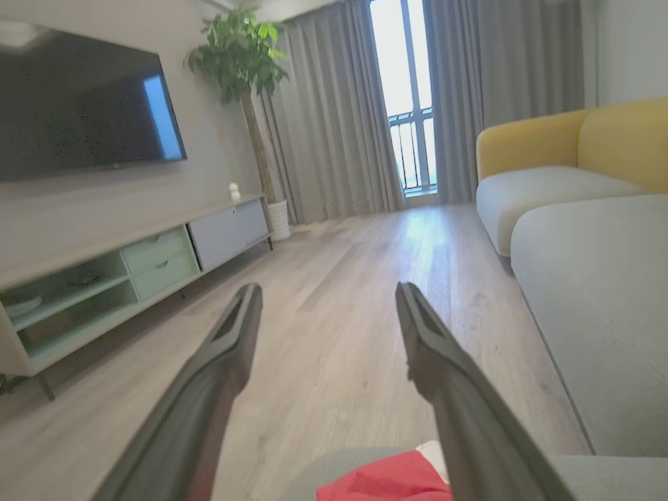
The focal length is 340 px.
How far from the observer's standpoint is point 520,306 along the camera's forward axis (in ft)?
4.40

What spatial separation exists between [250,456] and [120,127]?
2011mm

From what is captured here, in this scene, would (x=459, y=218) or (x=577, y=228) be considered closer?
(x=577, y=228)

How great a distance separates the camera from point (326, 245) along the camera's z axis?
2.79m

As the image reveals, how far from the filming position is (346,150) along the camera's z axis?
364.7cm

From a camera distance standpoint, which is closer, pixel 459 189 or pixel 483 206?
pixel 483 206

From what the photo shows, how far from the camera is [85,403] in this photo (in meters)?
1.23

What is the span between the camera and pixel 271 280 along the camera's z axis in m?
2.22

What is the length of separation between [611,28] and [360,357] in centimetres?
282.8

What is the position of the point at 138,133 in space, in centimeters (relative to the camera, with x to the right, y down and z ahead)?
(-123.5, -74.1, 212.4)

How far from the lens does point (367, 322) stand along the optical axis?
4.774 feet

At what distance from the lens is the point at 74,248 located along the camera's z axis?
5.806ft

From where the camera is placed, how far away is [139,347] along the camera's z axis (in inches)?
63.46

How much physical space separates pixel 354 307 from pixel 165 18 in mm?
2594

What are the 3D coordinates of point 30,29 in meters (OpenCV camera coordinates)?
(-1.471, -1.079, 1.575)

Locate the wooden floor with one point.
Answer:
[362,236]

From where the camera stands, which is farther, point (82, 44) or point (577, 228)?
point (82, 44)

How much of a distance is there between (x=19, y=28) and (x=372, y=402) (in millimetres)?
2264
